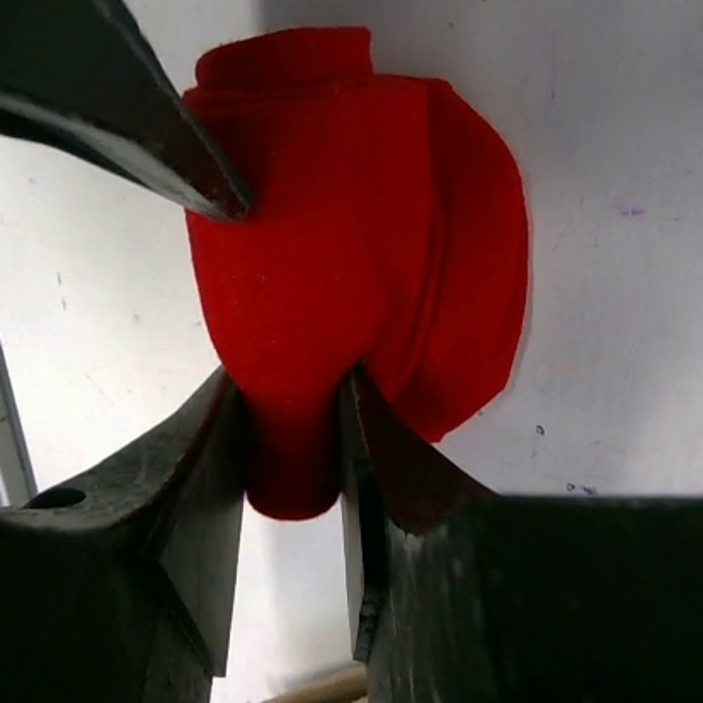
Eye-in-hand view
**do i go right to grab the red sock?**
Yes

